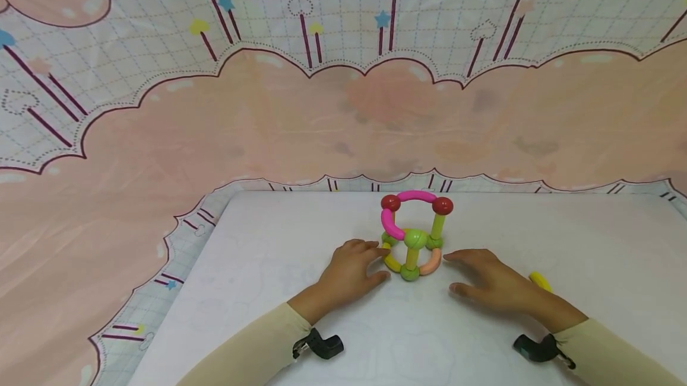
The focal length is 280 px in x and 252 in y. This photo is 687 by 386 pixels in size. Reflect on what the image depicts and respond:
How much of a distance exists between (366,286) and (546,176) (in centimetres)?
46.0

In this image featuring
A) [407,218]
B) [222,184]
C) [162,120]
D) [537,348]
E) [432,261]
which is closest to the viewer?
[537,348]

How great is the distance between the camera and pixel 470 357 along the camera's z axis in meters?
0.428

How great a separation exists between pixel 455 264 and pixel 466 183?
0.694 ft

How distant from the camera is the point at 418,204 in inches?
29.07

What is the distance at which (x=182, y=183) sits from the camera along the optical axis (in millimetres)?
570

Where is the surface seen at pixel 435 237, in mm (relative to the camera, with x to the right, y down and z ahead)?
(177, 96, 545)

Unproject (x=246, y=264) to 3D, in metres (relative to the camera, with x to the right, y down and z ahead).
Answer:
(-0.197, 0.162, 0.592)

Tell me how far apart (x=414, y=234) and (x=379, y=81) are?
267 millimetres

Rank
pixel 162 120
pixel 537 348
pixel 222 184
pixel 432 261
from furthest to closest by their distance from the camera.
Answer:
pixel 222 184 > pixel 432 261 > pixel 162 120 > pixel 537 348

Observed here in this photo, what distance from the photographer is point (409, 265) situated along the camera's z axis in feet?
1.615

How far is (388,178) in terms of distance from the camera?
2.122 feet

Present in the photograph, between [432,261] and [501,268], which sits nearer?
[501,268]

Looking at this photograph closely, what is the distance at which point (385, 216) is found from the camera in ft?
1.549

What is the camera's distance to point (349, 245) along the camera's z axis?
52.9 centimetres

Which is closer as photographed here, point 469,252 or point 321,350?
point 321,350

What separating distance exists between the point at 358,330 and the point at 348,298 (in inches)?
2.71

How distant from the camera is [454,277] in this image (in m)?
0.519

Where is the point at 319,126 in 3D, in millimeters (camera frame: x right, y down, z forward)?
(-44, -139, 532)

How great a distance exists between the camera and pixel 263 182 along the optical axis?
0.707 m

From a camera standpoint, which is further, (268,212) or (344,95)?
(268,212)

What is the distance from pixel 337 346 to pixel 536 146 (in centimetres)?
52.0

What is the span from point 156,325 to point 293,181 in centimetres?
40.8
